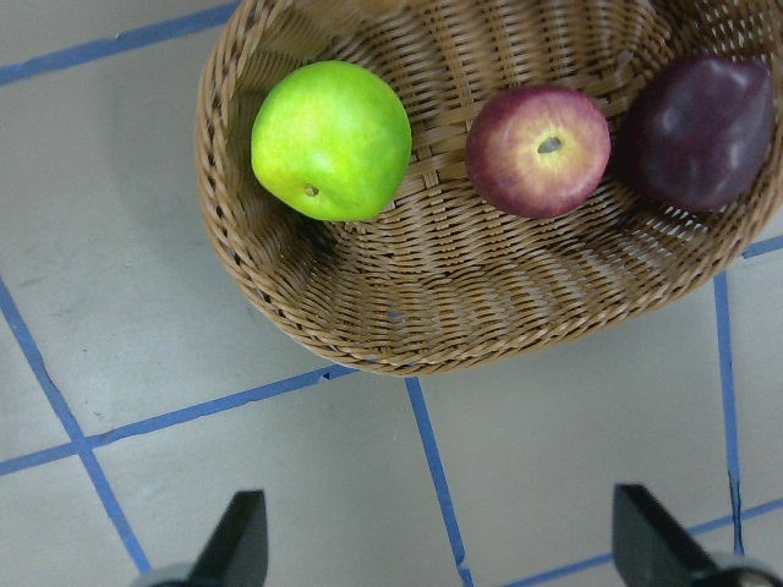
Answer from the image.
[request] Give me the fingertip distance to the green apple. Measure in mm.
[reply] 170 mm
